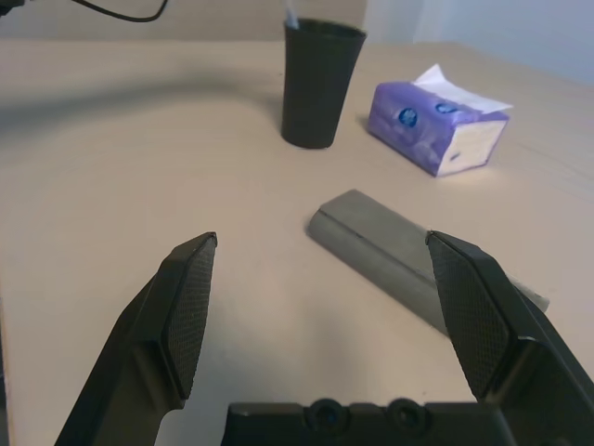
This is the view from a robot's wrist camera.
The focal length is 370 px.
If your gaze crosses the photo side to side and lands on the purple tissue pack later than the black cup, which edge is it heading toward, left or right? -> right
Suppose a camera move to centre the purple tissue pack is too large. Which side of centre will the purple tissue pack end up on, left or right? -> left
